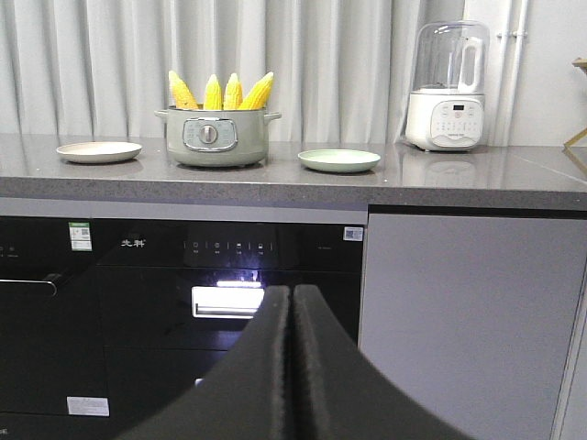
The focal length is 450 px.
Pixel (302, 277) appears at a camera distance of 100 centimeters.
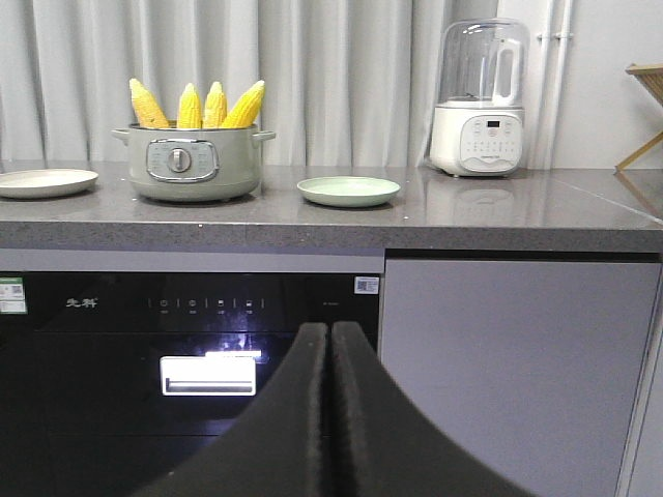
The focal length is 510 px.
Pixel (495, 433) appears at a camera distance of 94 centimeters.
